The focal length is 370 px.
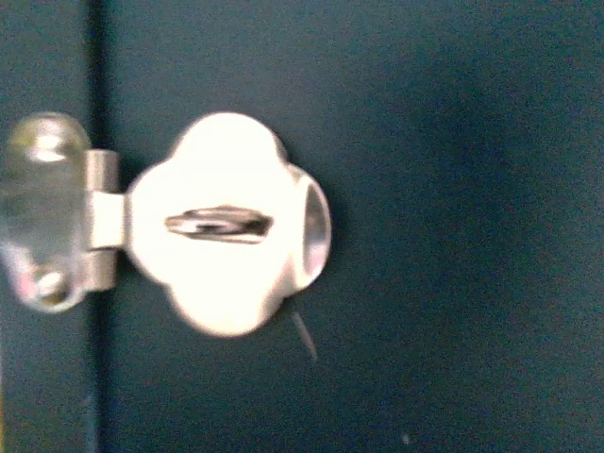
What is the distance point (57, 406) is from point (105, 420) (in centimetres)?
1.6

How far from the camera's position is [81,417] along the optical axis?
7.0cm

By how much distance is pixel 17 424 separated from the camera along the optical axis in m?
0.061

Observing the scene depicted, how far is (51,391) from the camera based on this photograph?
72 mm

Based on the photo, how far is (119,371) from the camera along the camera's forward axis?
0.270 ft

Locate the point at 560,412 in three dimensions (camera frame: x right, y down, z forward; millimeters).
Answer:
(44, 31, 61)

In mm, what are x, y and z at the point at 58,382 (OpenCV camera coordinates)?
(-48, 31, 74)

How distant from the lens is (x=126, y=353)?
81 millimetres

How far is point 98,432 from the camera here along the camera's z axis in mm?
76

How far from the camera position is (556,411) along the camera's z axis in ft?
0.204

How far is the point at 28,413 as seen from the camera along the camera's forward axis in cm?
7.3

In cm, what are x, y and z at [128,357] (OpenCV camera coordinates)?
(-3.7, 2.8, 8.1)

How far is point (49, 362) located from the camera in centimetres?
7.5
